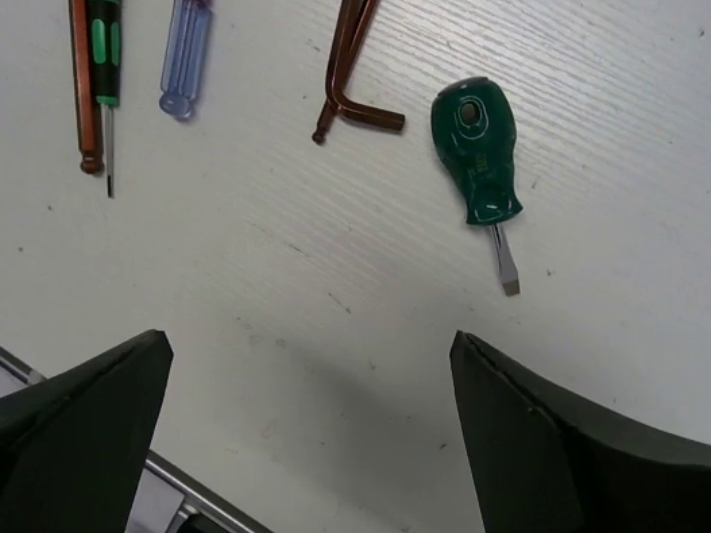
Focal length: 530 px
the surface at (673, 363) → the surface at (452, 51) length = 17.4 cm
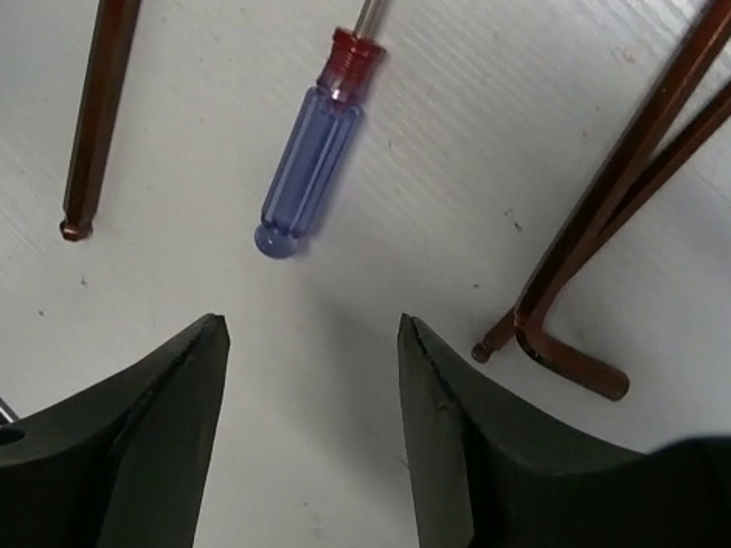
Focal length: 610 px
the surface at (488, 53) → the surface at (8, 360) length = 26.1 cm
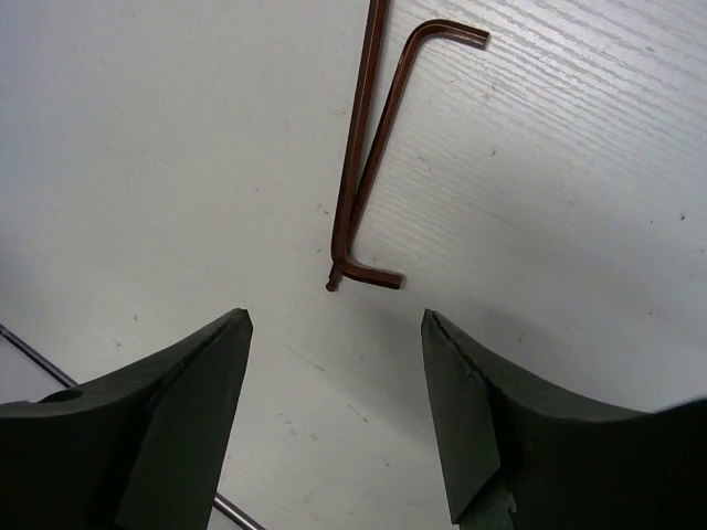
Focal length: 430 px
the surface at (218, 64) → the surface at (215, 73) length = 0.5 cm
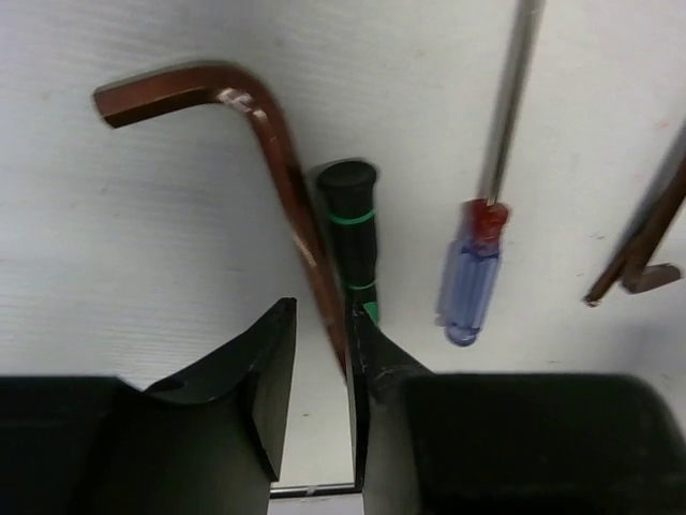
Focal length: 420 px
the surface at (636, 108) → the surface at (35, 241) length = 21.3 cm
